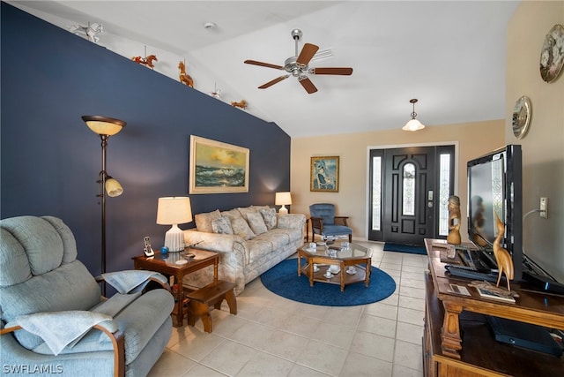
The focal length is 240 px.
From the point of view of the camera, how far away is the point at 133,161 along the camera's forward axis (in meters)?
2.76

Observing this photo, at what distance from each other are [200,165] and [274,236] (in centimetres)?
161

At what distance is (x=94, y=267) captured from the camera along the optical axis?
2436 millimetres

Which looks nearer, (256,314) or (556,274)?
(556,274)

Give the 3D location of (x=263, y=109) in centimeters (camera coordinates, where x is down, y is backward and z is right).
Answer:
(-162, -496, -39)

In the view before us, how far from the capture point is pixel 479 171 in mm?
1601

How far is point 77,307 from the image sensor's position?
1.66 metres

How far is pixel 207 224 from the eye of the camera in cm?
340

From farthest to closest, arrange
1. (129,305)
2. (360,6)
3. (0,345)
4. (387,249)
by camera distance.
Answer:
(387,249), (360,6), (129,305), (0,345)

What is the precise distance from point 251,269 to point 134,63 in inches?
113

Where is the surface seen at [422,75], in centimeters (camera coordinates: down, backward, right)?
(-166, -354, 207)

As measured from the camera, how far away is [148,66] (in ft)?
9.55

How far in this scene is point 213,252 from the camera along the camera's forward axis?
9.65 ft

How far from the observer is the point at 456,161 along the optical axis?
15.9 ft

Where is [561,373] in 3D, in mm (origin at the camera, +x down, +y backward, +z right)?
(779, -1016, 1183)

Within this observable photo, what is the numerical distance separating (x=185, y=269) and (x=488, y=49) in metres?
4.33

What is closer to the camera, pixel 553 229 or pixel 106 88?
pixel 553 229

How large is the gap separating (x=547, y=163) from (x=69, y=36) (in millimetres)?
3939

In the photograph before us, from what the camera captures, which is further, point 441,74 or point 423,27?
point 441,74

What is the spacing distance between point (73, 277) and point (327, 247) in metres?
2.80

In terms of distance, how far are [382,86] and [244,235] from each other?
3.27 metres

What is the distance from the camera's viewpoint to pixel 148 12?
7.53 feet

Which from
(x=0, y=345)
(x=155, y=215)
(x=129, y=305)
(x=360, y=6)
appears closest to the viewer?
(x=0, y=345)
